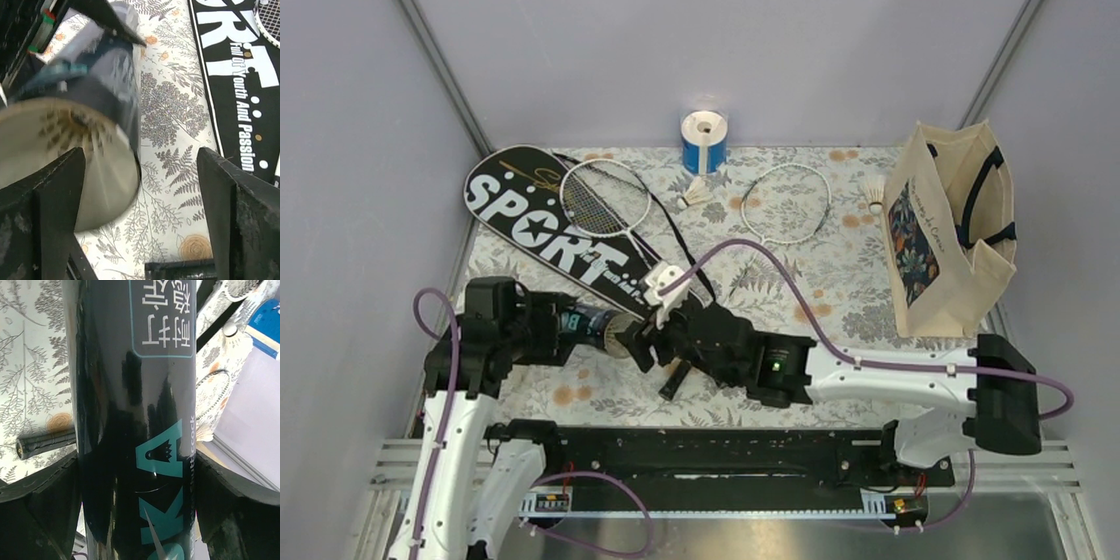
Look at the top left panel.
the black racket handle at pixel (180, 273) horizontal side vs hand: right
